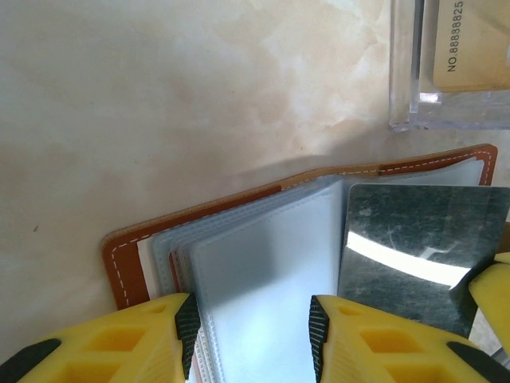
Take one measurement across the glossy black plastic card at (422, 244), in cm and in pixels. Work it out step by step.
Physical size ≈ 5.5 cm
Edge pixels: (346, 224), (489, 263)
Size in pixels = sqrt((489 - 346)^2 + (263 - 224)^2) = 148 px
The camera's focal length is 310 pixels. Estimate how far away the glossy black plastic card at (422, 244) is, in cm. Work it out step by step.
Distance from the camera = focal length * physical size / size in pixels = 310 * 5.5 / 148 = 11.5 cm
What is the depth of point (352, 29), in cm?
10.9
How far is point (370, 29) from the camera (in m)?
0.114
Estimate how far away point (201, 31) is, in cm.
8.0
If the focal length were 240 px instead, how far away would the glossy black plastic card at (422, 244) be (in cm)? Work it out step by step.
Distance from the camera = focal length * physical size / size in pixels = 240 * 5.5 / 148 = 8.9 cm
